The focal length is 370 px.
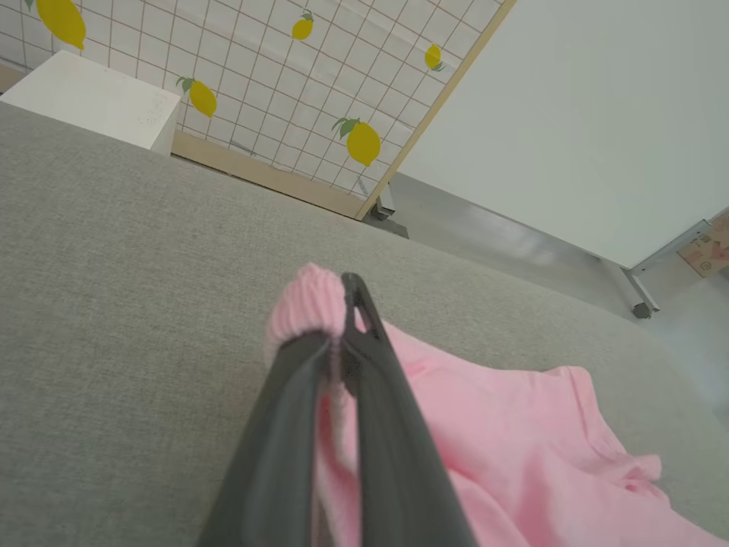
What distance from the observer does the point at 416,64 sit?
26.12 inches

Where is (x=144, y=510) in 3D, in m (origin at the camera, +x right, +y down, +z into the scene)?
(-0.086, 0.094, 0.136)

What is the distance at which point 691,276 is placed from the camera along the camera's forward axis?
86.35 inches

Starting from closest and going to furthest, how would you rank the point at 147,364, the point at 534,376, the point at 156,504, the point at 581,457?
the point at 156,504 → the point at 147,364 → the point at 581,457 → the point at 534,376

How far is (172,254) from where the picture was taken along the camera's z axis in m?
0.210

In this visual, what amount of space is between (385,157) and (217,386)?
0.708m

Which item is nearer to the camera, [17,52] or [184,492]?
[184,492]

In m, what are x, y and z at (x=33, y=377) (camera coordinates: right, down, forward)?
(-0.140, 0.044, 0.139)

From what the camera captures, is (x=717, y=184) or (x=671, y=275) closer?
(x=717, y=184)

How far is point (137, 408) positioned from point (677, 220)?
5.250 ft

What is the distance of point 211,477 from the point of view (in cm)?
15.5

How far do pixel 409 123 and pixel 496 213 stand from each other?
1.839ft

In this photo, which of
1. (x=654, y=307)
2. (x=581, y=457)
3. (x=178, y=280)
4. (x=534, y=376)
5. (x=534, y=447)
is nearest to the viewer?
(x=178, y=280)

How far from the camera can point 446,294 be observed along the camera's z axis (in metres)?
0.335

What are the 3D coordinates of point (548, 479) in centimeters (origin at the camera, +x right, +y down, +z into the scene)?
(10.0, 11.2, 21.3)

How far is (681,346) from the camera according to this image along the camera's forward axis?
5.036ft

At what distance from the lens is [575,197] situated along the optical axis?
1159mm

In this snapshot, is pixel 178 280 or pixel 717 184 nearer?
pixel 178 280

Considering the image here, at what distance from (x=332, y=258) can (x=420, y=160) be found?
792mm

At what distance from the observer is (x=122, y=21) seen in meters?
0.550

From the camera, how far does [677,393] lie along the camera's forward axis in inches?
17.96

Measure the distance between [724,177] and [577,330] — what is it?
1162 mm

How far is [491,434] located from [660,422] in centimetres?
27.8
